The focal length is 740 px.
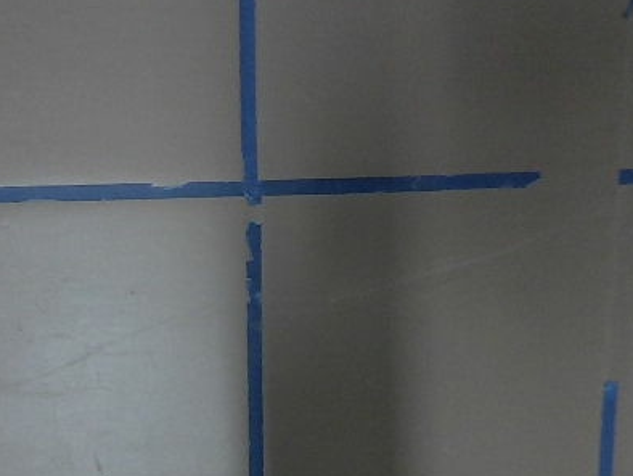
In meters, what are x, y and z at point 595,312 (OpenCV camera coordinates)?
(0.184, 0.050, 0.512)

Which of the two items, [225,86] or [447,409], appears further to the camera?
[447,409]

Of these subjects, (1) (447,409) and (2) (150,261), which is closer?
(2) (150,261)

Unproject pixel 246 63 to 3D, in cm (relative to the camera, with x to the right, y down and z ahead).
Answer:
(-4.4, -10.8, 47.0)

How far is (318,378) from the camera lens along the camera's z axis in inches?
19.35

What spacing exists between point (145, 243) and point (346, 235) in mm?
129

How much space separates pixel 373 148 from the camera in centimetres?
48.4

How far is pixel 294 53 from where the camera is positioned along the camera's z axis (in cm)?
47.4

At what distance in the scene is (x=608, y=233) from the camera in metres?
0.509

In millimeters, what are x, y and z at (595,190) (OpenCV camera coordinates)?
(179, -30, 505)

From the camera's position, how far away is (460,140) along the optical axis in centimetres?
49.1

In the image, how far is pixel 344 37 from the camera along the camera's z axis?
1.564 feet

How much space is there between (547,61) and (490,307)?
15.9 centimetres

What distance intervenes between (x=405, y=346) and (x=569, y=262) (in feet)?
0.394

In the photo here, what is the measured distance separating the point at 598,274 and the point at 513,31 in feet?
0.546

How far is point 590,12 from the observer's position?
495 millimetres

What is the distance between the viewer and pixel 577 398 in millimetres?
515

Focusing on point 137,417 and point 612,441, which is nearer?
point 137,417

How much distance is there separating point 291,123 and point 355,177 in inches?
2.11

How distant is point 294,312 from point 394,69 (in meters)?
0.166

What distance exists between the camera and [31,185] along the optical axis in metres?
0.459
